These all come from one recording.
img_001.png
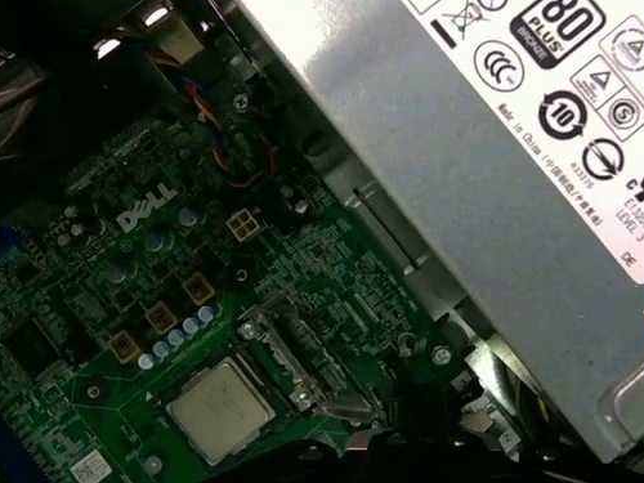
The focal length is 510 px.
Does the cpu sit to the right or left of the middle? Left.
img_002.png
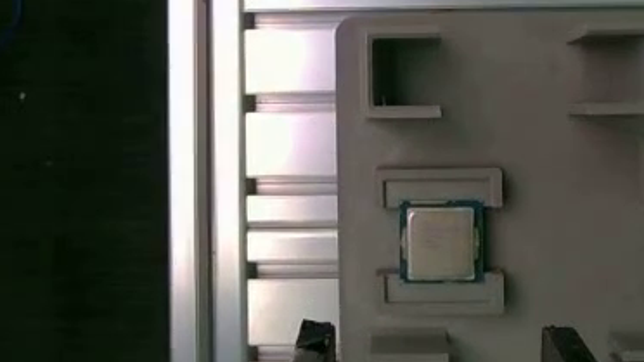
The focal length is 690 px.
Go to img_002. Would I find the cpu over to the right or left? Right.
